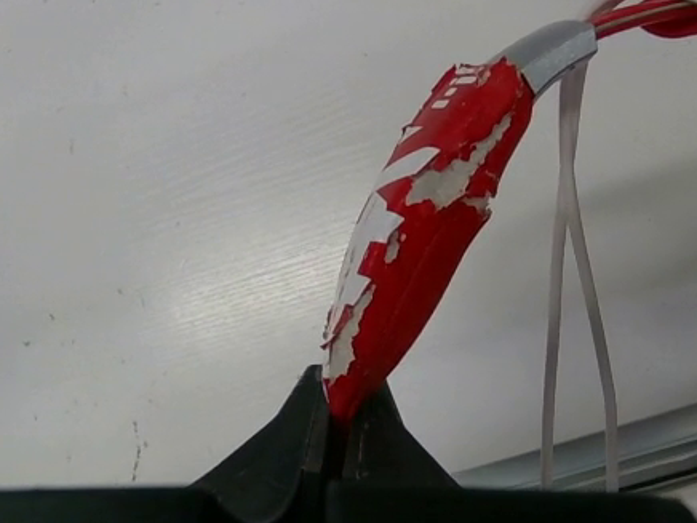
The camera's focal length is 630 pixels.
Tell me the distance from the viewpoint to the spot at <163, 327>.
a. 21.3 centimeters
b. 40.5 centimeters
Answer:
b
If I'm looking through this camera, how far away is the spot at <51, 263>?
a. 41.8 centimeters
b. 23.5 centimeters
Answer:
a
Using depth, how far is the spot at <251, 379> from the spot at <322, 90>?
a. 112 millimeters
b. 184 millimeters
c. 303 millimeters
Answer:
b
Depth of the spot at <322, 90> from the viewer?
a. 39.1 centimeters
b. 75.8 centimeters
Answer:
a
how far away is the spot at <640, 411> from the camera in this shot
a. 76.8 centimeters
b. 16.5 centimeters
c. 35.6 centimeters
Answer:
c
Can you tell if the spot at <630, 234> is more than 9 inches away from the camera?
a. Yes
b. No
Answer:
a
